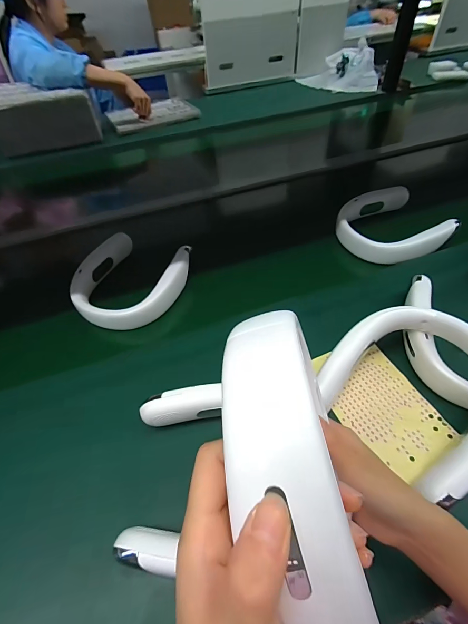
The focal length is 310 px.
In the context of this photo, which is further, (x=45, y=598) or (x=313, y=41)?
(x=313, y=41)

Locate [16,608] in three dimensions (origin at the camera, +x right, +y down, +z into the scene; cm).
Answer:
(-23.5, 32.0, 33.4)

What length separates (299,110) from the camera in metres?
1.48

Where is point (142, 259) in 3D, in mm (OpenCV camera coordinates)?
(-459, -262, 1544)

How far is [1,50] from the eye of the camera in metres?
1.21

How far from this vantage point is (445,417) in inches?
15.00

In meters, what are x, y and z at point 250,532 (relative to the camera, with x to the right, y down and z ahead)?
(0.006, 0.081, 0.114)

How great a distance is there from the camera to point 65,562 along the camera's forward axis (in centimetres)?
37.5

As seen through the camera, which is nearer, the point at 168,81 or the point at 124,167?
the point at 124,167

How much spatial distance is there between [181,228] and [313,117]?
2.749 feet

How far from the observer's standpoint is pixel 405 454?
1.181ft

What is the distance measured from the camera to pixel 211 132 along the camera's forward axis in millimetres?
1513

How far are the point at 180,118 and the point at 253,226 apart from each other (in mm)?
940

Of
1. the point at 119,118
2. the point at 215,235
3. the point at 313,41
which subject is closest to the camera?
the point at 119,118

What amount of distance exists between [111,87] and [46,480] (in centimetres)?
119.7

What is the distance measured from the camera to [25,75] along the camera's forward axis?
1.07m

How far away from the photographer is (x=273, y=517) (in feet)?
0.38

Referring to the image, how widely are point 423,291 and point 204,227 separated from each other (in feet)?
4.79

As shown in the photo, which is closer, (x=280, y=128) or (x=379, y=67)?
(x=379, y=67)

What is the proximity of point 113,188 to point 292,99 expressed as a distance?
934 millimetres

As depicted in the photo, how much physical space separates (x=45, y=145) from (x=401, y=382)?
1.30 meters

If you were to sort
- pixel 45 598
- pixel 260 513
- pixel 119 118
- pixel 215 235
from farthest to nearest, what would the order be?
pixel 215 235 → pixel 119 118 → pixel 45 598 → pixel 260 513

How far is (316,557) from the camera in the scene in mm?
117
